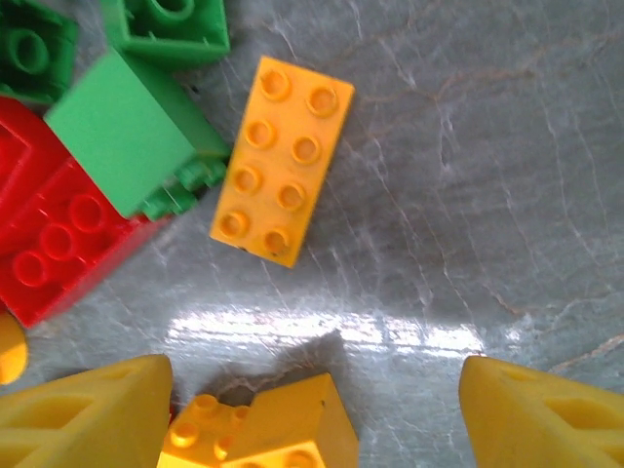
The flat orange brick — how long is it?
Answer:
I'd put the flat orange brick at 2.5 inches.
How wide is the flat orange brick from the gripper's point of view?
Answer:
Around 1.3 inches, I'd say.
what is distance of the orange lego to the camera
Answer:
Depth: 4.7 inches.
